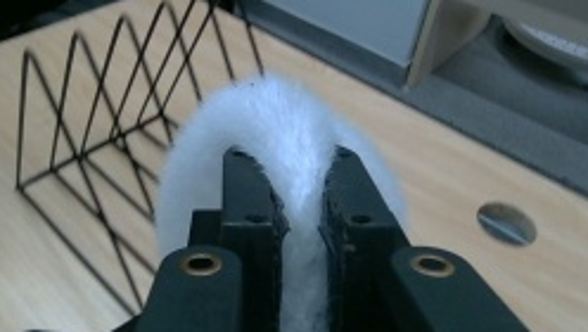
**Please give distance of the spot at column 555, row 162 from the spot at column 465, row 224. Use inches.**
About 45.5 in

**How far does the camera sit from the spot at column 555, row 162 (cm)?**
About 146.9 cm

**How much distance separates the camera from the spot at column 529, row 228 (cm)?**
About 46.5 cm

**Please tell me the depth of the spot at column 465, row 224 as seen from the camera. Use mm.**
About 459 mm

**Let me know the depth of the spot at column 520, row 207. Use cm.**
About 48.3 cm

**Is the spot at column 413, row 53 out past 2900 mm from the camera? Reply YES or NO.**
NO

